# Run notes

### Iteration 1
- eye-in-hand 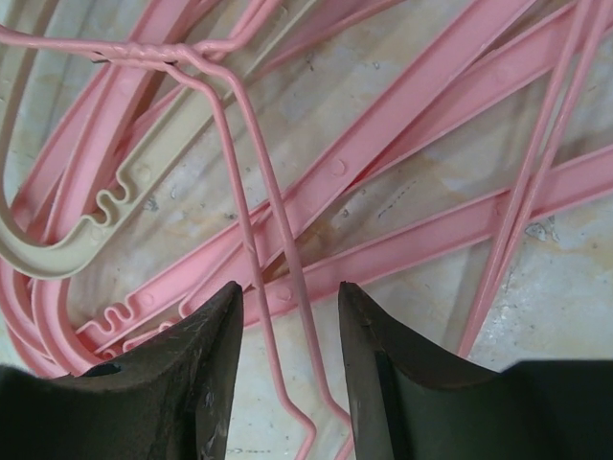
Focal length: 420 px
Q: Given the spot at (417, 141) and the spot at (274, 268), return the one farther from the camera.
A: The spot at (274, 268)
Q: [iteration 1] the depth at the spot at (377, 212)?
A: 6.8 inches
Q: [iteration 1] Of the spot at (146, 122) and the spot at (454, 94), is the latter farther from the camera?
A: No

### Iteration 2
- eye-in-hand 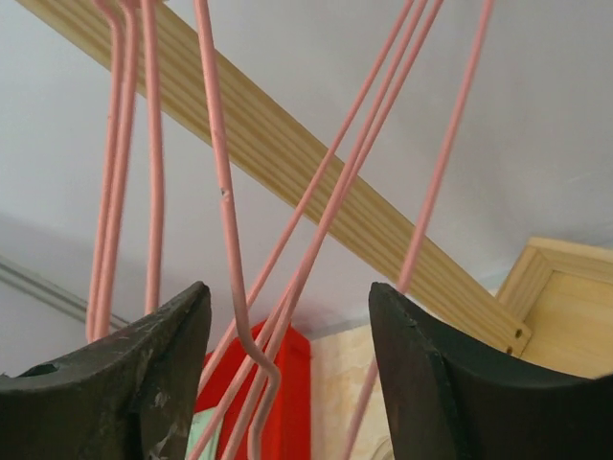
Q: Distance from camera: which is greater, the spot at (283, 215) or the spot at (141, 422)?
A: The spot at (283, 215)
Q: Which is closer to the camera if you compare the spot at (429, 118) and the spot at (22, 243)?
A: The spot at (429, 118)
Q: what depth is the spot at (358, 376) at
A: 23.4 inches

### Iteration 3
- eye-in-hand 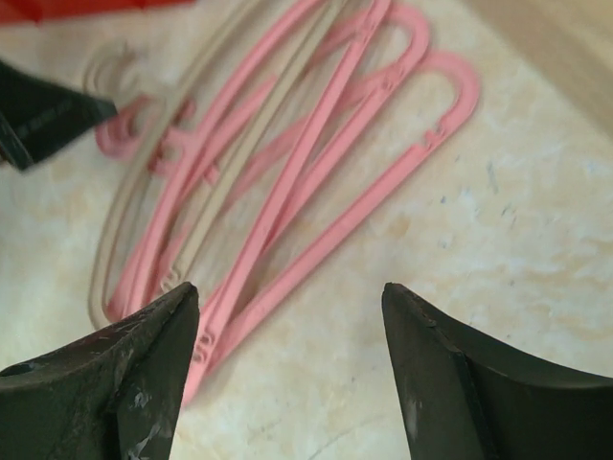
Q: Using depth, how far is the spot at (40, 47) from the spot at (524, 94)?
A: 20.4 inches
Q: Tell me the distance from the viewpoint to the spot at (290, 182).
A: 13.0 inches

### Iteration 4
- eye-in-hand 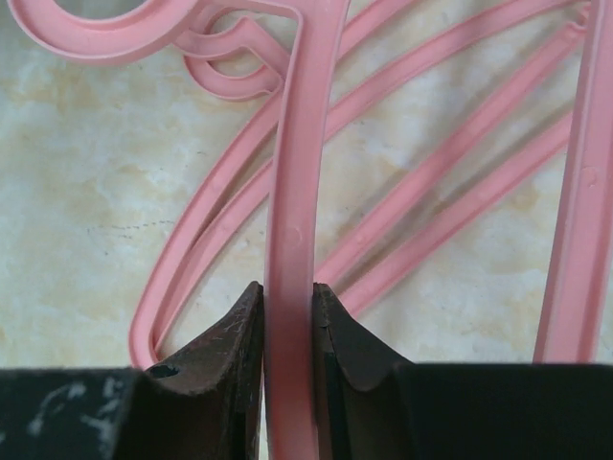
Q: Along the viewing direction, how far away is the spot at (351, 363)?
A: 3.0 inches
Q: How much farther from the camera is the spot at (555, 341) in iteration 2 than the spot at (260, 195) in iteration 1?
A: 9.6 inches
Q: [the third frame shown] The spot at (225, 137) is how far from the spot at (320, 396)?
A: 9.1 inches
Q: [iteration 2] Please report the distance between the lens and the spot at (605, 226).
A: 18.4 inches
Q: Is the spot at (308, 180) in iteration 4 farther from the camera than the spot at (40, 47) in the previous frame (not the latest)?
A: No
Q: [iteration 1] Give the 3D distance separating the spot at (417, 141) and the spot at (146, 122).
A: 4.5 inches
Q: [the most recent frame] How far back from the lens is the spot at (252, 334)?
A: 3.7 inches
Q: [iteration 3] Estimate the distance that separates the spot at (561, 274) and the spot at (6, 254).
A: 19.9 inches
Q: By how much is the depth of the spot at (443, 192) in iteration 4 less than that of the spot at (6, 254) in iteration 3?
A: 6.3 inches
